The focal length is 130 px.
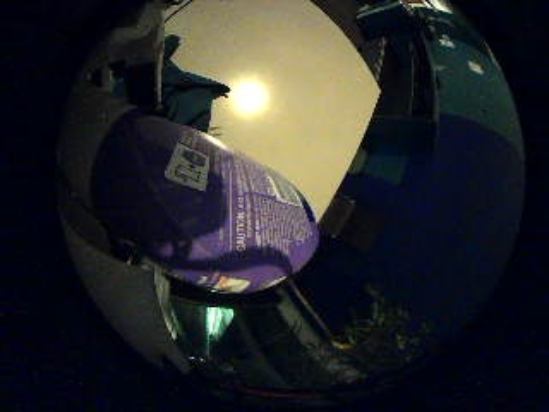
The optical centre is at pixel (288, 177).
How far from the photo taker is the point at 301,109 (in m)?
0.35

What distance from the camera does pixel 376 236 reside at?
1.04 meters

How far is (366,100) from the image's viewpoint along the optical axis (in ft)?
1.59

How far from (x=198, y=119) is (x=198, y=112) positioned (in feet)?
0.07

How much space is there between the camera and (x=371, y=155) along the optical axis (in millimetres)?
1356

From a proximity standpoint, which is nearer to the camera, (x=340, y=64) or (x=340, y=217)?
(x=340, y=64)

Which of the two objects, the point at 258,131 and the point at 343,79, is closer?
the point at 258,131

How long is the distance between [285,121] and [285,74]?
0.13m

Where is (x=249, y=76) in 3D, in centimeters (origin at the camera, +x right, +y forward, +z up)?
(-9.9, 26.2, 23.7)

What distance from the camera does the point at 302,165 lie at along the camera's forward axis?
40.9cm

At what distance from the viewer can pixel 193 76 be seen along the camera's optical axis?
0.18 meters

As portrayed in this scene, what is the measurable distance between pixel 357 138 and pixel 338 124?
0.14 m

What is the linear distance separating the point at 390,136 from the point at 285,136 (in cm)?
118.3

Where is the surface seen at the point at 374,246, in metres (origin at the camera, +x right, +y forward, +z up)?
(0.840, 1.017, -0.725)

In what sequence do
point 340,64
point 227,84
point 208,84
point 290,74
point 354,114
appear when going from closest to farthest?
1. point 208,84
2. point 227,84
3. point 290,74
4. point 340,64
5. point 354,114

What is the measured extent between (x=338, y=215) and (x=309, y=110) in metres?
1.06

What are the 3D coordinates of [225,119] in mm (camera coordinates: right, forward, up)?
(-150, 268, 125)

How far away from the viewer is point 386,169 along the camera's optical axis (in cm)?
117.5

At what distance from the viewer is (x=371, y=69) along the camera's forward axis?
0.99 meters

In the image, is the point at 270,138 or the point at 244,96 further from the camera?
the point at 270,138

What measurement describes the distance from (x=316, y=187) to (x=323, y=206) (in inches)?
4.23

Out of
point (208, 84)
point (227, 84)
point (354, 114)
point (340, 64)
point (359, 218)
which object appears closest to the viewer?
point (208, 84)

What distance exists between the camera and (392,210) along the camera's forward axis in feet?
3.32
